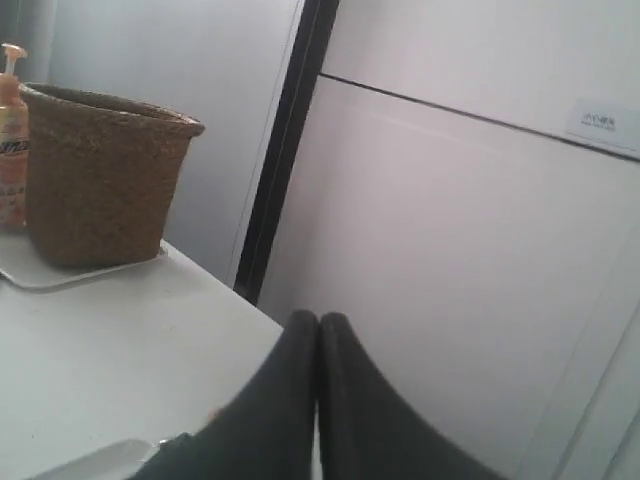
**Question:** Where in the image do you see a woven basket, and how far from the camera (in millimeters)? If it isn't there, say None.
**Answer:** 100,180, 644mm

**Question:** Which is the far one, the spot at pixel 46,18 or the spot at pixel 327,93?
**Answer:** The spot at pixel 46,18

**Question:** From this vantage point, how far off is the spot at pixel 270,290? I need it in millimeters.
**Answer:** 1247mm

